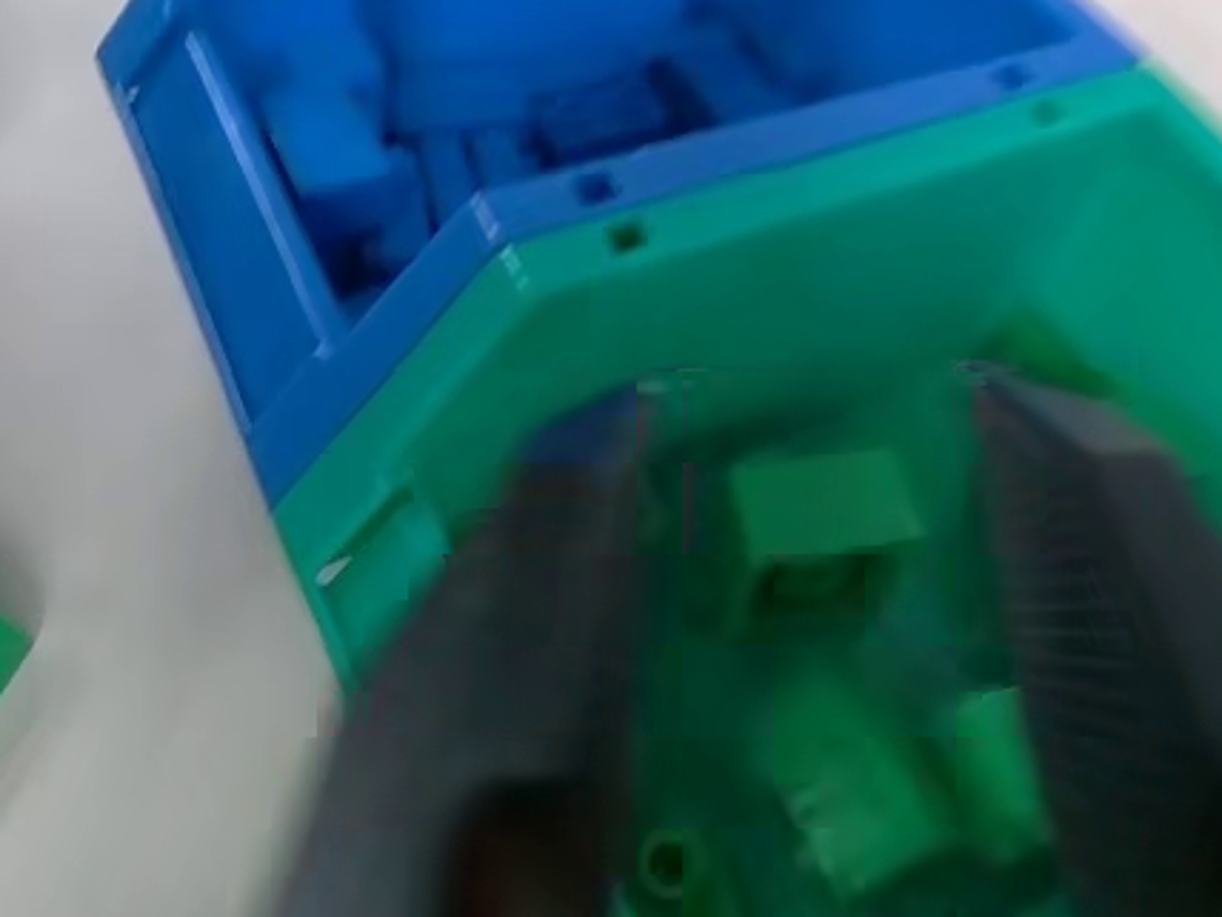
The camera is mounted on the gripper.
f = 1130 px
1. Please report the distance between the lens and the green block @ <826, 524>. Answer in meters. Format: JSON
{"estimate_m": 0.195}
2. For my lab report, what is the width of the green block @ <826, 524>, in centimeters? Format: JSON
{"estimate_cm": 3.3}
